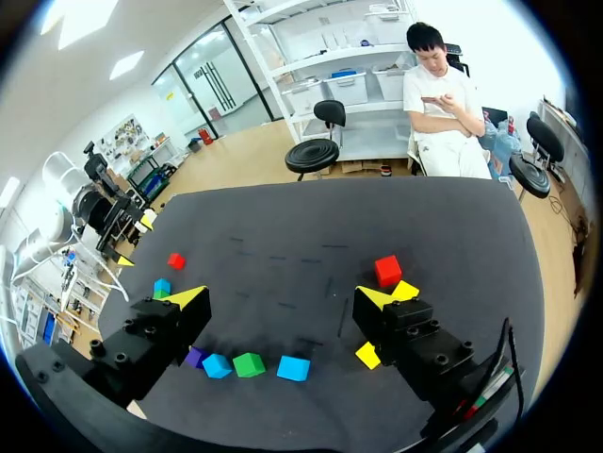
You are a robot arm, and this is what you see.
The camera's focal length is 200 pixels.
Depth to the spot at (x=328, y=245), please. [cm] About 33.5 cm.
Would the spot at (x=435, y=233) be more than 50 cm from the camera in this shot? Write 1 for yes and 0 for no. 0
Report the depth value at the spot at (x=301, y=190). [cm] About 46.4 cm.
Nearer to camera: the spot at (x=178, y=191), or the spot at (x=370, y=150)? The spot at (x=370, y=150).
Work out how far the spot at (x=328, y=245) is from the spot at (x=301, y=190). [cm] About 17.6 cm.
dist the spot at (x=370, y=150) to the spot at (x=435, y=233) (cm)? About 142.4 cm.
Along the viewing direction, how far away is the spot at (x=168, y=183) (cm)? About 362.2 cm.
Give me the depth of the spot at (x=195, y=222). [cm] About 55.7 cm.
